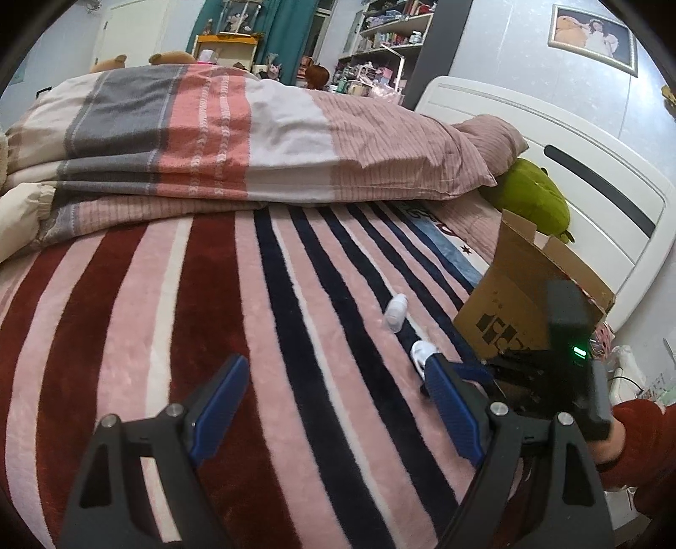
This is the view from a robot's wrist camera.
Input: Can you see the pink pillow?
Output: yes
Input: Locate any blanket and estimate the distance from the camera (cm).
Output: (169,295), 24.5 cm
